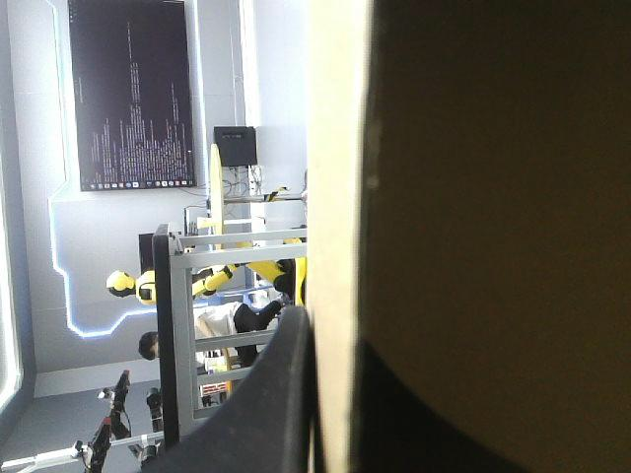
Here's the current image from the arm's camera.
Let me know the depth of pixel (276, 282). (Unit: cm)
326.0 cm
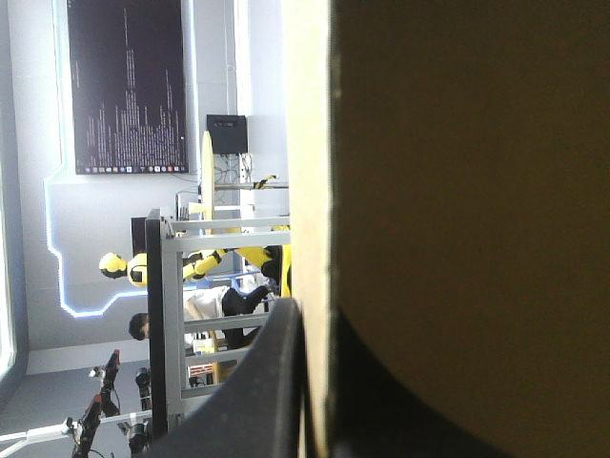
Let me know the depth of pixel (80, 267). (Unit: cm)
464.8 cm
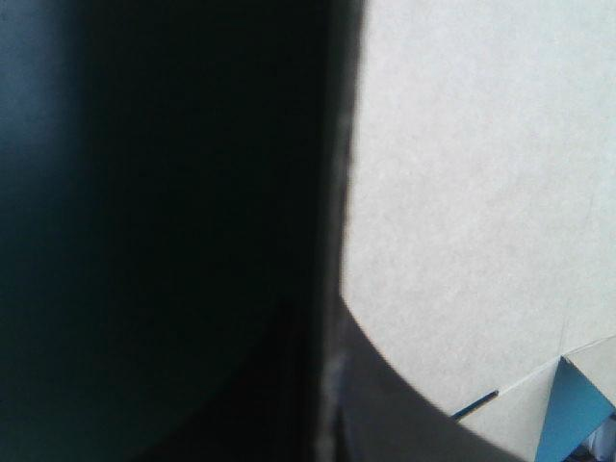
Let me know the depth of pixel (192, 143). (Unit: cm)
12.5 cm
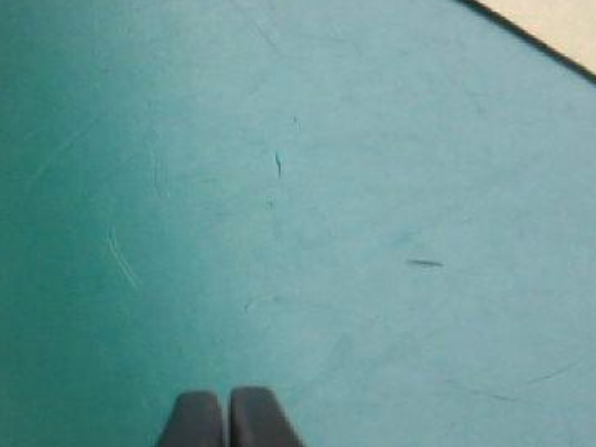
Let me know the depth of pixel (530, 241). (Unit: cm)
24.1 cm
